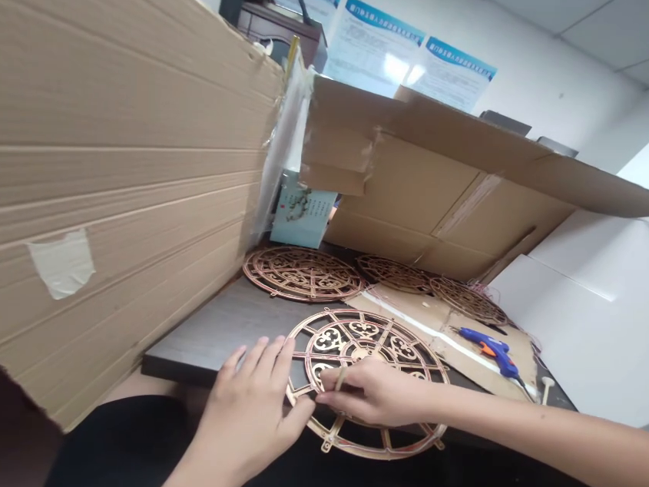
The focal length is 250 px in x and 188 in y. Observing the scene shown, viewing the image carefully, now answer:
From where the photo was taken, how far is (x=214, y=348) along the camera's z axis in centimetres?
32.3

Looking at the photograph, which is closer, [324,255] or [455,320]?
[455,320]

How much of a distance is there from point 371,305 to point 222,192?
0.383 metres

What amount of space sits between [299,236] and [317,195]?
164 millimetres

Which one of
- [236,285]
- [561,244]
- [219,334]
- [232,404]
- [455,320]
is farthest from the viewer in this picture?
[561,244]

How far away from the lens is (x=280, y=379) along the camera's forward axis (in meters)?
0.285

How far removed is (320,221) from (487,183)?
1.591 feet

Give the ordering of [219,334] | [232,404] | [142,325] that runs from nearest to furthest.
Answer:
1. [232,404]
2. [142,325]
3. [219,334]

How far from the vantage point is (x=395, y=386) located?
9.64 inches

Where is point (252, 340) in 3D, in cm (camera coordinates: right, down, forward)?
(-9.6, 17.8, 34.6)

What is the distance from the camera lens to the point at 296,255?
0.640 m

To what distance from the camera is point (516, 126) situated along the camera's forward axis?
1.628m

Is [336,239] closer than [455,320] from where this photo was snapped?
No

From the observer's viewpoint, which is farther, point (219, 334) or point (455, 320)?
point (455, 320)

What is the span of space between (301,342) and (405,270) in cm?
52.1

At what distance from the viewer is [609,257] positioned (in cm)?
48.4

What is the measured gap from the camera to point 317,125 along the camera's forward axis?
1.937ft

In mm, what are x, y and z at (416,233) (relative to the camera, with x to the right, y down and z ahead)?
(302, -45, 765)

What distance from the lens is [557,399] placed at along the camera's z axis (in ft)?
1.215

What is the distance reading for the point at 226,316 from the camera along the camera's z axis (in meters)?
0.386

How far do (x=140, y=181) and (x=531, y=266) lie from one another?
909 millimetres

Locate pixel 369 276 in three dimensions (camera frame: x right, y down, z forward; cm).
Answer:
(12.2, 11.8, 63.9)

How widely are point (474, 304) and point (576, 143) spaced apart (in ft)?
7.308
